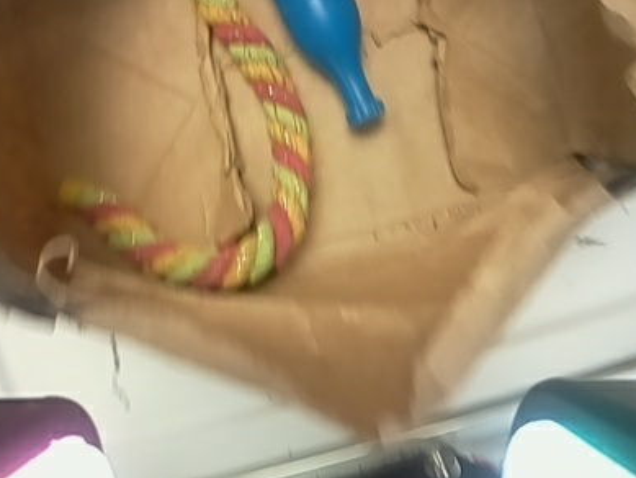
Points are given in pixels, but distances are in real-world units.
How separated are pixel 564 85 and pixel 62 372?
0.285 m

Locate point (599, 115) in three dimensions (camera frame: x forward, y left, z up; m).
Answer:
(0.247, -0.128, 0.056)

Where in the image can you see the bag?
[479,251]

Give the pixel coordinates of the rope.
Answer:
(275, 136)

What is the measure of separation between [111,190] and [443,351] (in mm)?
178

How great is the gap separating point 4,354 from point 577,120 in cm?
30.7

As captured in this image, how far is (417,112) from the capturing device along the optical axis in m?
0.265

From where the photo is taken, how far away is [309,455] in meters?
0.266

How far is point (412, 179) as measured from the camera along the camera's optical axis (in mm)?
265

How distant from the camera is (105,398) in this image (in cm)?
26.4

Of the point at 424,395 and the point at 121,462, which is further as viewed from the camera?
the point at 121,462

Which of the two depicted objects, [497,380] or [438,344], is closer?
[438,344]

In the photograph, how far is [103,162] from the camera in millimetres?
255

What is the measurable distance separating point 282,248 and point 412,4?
5.30 inches

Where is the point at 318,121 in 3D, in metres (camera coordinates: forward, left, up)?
(0.263, 0.000, 0.057)

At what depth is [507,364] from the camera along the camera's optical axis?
0.867 ft

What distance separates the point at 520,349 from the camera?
264mm

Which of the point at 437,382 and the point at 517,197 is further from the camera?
the point at 517,197

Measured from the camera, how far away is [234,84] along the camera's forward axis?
25.7cm
